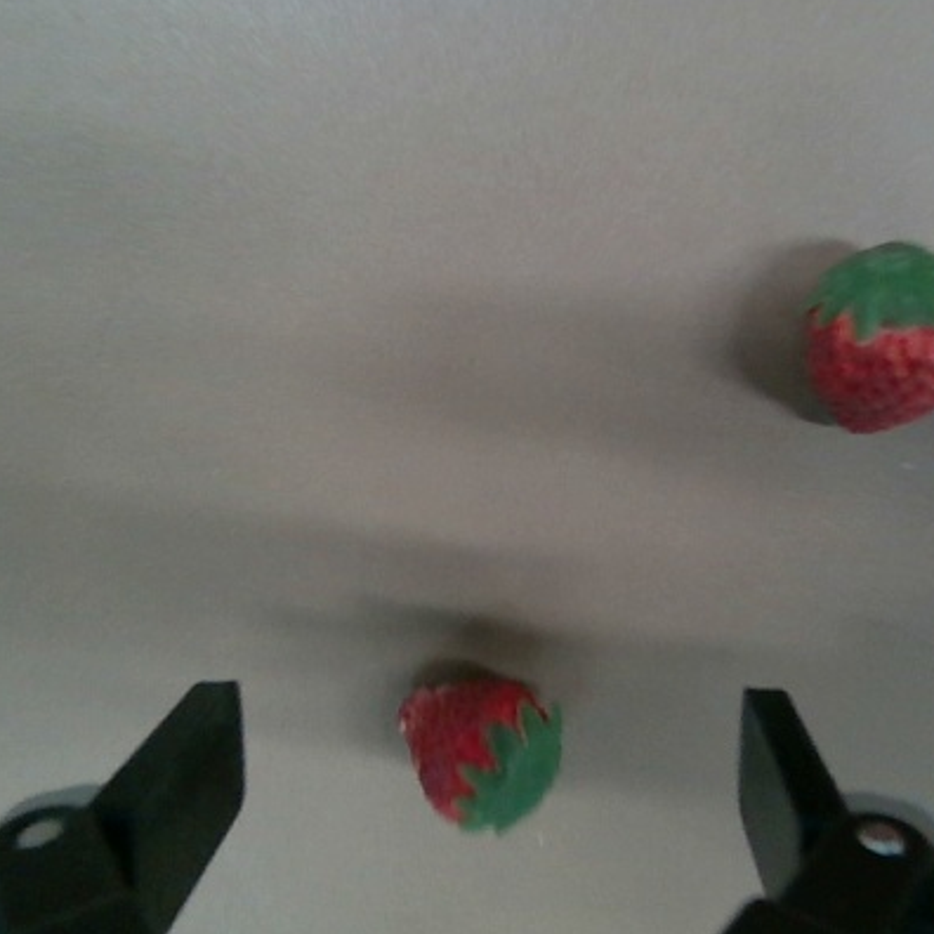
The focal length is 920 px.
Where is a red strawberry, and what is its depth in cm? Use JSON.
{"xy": [484, 741], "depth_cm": 18.8}
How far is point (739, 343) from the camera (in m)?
0.19
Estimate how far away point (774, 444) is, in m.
0.19
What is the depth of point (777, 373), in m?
0.19
